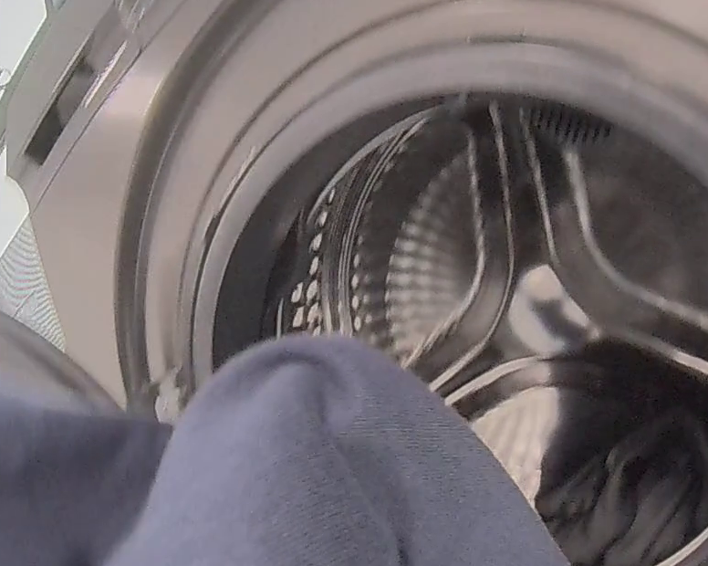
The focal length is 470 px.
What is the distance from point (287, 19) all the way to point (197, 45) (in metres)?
0.057

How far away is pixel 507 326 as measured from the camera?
1.488 ft

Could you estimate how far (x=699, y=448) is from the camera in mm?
260

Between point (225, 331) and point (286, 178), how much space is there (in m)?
0.098

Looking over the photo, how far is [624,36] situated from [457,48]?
60mm

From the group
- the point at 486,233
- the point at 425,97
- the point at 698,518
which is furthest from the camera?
the point at 486,233

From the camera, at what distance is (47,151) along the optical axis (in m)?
0.333

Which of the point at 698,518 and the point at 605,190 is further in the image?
the point at 605,190

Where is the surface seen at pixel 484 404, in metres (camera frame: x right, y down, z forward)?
(0.138, 0.128, 0.483)

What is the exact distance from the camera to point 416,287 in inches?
20.75

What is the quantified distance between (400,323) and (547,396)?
18.3cm

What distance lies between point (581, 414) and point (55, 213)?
0.499 metres

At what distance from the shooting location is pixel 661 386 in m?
0.382

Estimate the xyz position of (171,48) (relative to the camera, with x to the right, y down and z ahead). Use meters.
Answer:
(-0.100, -0.131, 0.240)

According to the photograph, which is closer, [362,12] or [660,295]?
[362,12]

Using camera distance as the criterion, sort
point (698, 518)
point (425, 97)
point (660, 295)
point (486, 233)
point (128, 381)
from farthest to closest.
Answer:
point (486, 233), point (660, 295), point (128, 381), point (698, 518), point (425, 97)

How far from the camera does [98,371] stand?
0.336 metres

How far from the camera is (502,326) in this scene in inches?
17.98

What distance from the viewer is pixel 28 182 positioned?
0.352 m

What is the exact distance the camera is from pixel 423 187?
0.517 meters

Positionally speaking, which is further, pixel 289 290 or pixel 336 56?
pixel 289 290

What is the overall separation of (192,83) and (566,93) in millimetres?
189

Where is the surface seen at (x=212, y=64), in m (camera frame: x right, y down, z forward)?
(-0.074, -0.116, 0.234)
